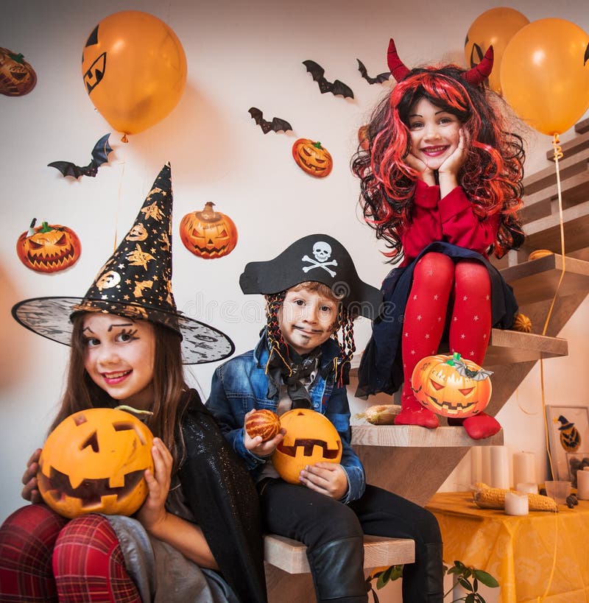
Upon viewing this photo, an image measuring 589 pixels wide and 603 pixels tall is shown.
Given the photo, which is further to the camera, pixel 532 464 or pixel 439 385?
pixel 532 464

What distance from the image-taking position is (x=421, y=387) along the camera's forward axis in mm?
1305

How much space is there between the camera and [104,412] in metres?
1.00

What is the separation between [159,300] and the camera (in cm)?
115

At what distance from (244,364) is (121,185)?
72 cm

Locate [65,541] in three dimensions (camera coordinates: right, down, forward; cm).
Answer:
(-35, 37, 92)

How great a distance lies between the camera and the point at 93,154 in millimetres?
1691

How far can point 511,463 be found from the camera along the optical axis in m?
2.25

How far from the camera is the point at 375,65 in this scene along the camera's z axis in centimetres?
219

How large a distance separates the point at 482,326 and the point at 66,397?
3.04 ft

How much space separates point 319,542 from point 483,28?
1.85 meters

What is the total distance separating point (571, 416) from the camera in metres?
2.36

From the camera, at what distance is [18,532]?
3.07ft

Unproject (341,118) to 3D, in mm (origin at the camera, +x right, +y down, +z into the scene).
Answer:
(165, -646, 2100)

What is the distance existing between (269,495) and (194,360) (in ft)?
1.16

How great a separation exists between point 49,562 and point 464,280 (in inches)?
40.6

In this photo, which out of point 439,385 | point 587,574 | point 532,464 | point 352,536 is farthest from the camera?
point 532,464

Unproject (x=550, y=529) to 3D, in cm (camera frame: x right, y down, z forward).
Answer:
(75, 67, 175)

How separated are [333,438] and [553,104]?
1.09 metres

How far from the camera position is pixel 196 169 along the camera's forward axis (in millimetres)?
1822

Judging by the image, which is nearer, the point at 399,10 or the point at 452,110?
the point at 452,110

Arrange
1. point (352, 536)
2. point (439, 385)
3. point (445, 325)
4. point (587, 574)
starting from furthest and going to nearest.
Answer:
point (587, 574)
point (445, 325)
point (439, 385)
point (352, 536)
